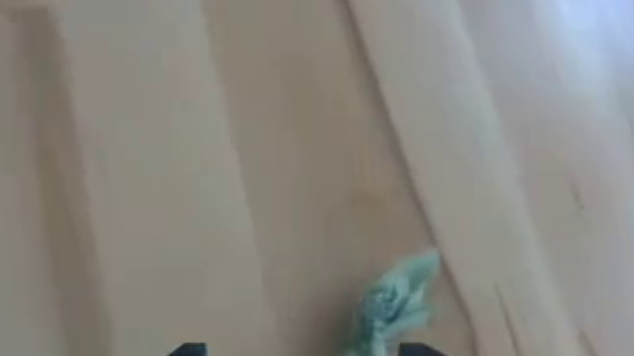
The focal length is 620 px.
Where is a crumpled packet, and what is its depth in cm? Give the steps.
Position in the image: (385, 328)
Edge pixels: (355, 312), (409, 331)
Size in the image = √((409 − 355)² + (331 − 312)²) = 57 px
Actual size ≈ 1.6 cm
Distance from the camera = focal length × actual size ÷ size in the image = 620 × 1.6 ÷ 57 = 17.4 cm
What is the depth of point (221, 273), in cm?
17.1
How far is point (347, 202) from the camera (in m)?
0.182
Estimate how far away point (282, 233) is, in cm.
17.7
